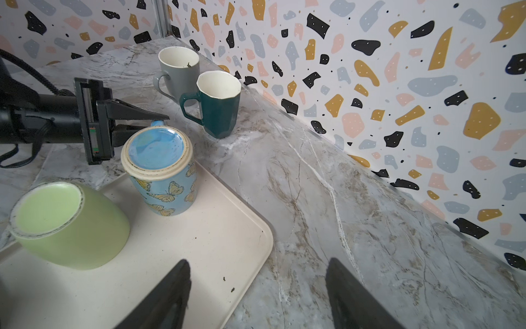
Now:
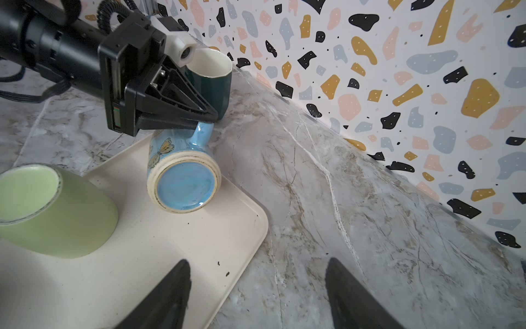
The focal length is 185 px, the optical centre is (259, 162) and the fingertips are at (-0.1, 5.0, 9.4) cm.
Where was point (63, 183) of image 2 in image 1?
[85, 199]
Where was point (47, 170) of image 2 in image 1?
[71, 188]
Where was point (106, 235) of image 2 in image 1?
[118, 248]
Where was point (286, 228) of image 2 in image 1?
[291, 245]
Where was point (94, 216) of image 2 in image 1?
[109, 230]
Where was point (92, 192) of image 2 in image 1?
[107, 207]
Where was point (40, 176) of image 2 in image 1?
[64, 193]
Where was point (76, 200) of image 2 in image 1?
[95, 215]
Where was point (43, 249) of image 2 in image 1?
[62, 260]
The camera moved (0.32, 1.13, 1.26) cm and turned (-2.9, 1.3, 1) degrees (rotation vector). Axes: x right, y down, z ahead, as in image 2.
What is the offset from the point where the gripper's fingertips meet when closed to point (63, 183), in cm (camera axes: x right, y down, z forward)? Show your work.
Same point in image 1: (85, 199)
Lens distortion: small
With the camera's turn undone = (85, 199) rotated by (2.9, -1.3, -1) degrees = (79, 193)
Parallax in x = 79 - 63 = 16 px
Pixels from centre = 79 - 259 = -180 px
Depth = (focal length · move right - pixels from centre · move ahead) / parallax = (185 · 0.32 - (-180) · 1.26) / 16 = (59.2 - (-226.8)) / 16 = 286 / 16 = 17.9 cm
Right of the camera ≈ -18.9 cm
Down from the camera ≈ 1.8 cm
From the fingertips = (right, down, depth) - fingertips = (-18.9, 1.8, 17.9) - (-0.1, 5.0, 9.4) = (-18.8, -3.2, 8.5) cm
Is that point where the fingertips would close? no
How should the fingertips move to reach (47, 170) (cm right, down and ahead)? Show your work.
Same point in image 1: (71, 188)
Lens distortion: small
With the camera's turn undone = (71, 188) rotated by (2.9, -1.3, -1) degrees = (64, 182)
Parallax in x = 64 - 47 = 17 px
Pixels from centre = 64 - 259 = -195 px
Depth = (focal length · move right - pixels from centre · move ahead) / parallax = (185 · 0.32 - (-195) · 1.26) / 17 = (59.2 - (-245.7)) / 17 = 304.9 / 17 = 17.9 cm
Right of the camera = (x - centre x) · depth / focal length = (47 - 259) · 17.9 / 185 = -20.5 cm
Down from the camera = (y - centre y) · depth / focal length = (170 - 162) · 17.9 / 185 = 0.8 cm
From the fingertips = (right, down, depth) - fingertips = (-20.5, 0.8, 17.9) - (-0.1, 5.0, 9.4) = (-20.4, -4.2, 8.5) cm
Is that point where the fingertips would close? no
